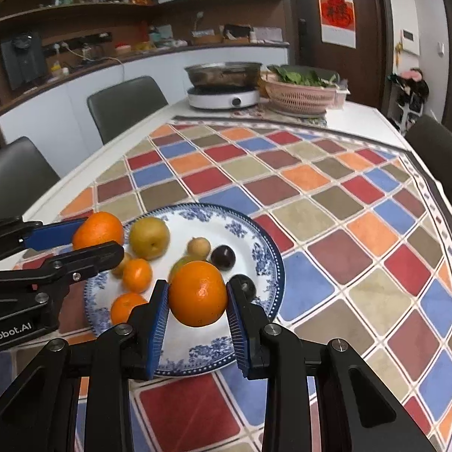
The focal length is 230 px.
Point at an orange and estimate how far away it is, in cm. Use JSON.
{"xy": [196, 289], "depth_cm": 10.5}
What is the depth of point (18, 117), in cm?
65.0
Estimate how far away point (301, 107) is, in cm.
53.1
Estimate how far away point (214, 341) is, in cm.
18.1
